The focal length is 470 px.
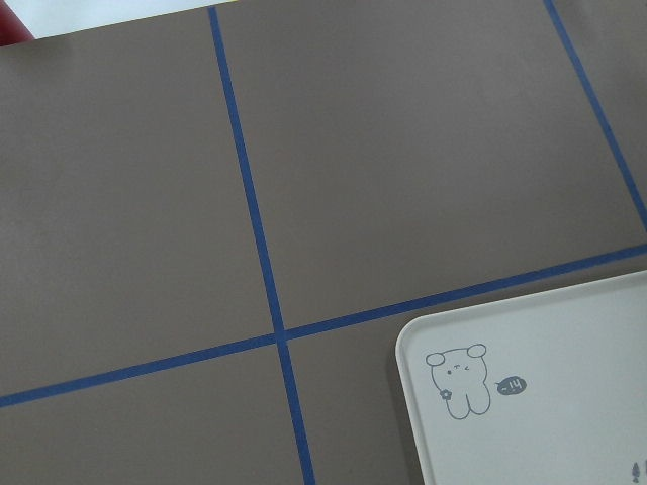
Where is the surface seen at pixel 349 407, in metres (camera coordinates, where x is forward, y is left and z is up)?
(0.437, -0.023, -0.151)

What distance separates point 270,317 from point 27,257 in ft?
0.830

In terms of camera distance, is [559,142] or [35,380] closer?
[35,380]

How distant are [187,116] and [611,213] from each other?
18.38 inches

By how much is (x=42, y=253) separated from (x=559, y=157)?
552 mm

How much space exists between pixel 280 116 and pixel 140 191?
17.1cm

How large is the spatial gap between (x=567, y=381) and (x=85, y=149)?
544 mm

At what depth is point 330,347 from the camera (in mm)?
453

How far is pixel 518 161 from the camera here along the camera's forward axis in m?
0.511

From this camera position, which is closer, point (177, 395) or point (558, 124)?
point (177, 395)

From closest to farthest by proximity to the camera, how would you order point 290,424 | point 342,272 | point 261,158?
point 290,424 < point 342,272 < point 261,158

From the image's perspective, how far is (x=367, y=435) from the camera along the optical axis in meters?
0.430

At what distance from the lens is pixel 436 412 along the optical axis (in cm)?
43.4

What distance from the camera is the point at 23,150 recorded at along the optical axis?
50.5cm

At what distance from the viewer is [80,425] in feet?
1.408

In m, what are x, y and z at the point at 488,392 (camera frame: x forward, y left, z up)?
(0.440, -0.154, -0.138)

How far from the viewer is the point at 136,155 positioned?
50.5cm

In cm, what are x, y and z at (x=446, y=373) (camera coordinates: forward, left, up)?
(44.4, -11.6, -12.1)

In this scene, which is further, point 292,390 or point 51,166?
point 51,166

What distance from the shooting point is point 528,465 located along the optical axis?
424 mm

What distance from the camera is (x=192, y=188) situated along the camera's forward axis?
496mm

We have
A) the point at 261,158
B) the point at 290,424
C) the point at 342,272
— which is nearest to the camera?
the point at 290,424

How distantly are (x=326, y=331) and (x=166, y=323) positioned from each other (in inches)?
6.11
